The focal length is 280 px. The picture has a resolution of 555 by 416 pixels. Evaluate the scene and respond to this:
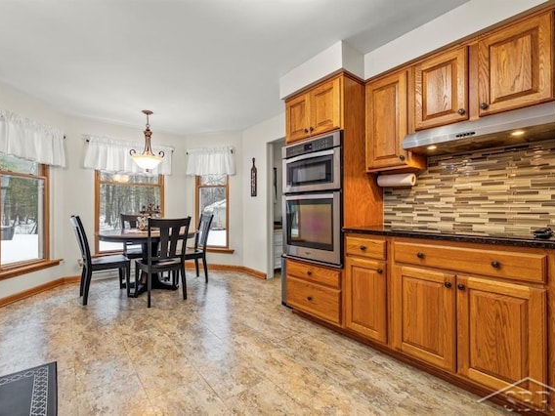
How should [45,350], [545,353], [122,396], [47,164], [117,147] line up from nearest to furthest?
[545,353], [122,396], [45,350], [47,164], [117,147]

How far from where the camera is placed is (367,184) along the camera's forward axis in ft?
8.73

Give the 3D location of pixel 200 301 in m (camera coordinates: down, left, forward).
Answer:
(1.11, 0.91, 3.37)

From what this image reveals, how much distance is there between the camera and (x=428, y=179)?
2.45 metres

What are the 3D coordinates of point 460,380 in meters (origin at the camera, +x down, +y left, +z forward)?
(1.05, -1.12, 1.72)

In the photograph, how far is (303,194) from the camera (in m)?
2.78

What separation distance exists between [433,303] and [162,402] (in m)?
1.74

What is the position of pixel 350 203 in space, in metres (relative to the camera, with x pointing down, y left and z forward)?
(-0.04, -0.64, 2.48)

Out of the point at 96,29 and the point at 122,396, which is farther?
the point at 96,29

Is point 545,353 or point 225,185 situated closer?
point 545,353

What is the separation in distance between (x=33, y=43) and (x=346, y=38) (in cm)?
265

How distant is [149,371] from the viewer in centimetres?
194

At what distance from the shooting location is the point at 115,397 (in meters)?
1.67

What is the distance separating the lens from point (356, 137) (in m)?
2.54

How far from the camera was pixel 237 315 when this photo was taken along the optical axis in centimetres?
292

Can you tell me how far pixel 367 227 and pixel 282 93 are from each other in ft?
5.52

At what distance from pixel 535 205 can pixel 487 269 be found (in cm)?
72

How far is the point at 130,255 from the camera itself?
3773 mm

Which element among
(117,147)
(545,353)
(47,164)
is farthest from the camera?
(117,147)

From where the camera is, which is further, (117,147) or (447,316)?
(117,147)

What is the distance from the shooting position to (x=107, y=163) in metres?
4.48

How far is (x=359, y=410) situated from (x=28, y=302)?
3816 mm

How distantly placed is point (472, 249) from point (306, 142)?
1626 millimetres
